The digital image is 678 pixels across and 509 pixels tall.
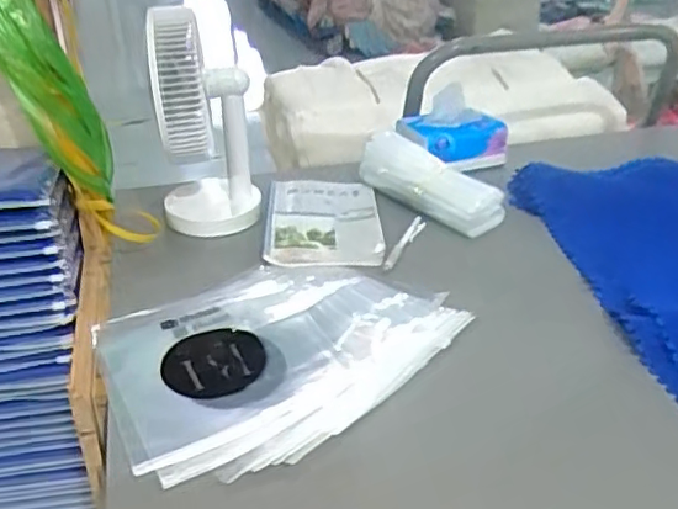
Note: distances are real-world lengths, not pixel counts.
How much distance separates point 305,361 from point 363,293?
4.83 inches

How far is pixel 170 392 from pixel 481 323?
1.001 ft

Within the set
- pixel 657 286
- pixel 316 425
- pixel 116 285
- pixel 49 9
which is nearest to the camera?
pixel 316 425

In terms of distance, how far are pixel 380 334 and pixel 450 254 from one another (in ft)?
0.635

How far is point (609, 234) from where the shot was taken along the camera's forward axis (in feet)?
2.797

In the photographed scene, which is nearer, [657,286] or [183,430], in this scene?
[183,430]

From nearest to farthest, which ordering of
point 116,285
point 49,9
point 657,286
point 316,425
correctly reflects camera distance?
point 316,425 → point 49,9 → point 657,286 → point 116,285

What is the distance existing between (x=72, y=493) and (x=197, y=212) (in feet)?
1.174

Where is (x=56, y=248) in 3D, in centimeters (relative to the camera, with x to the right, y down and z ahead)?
(-27.1, -0.6, 68.5)

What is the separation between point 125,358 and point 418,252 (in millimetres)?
356

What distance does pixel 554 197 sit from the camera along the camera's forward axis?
941 mm

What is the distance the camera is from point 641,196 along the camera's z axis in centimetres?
92.0

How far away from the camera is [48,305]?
2.338 ft

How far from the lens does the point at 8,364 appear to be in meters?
0.731

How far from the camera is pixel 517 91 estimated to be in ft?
5.210

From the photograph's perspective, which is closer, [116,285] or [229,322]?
[229,322]

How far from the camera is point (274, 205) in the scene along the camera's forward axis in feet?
3.072

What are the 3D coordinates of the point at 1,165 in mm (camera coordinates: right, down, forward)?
(-343, -90, 721)

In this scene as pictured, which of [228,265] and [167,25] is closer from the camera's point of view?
[167,25]

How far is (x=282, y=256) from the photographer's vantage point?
826 millimetres

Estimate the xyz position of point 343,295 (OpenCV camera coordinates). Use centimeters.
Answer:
(0.4, 4.3, 77.5)

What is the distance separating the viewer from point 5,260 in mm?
675

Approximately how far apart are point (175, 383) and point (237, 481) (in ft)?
0.442
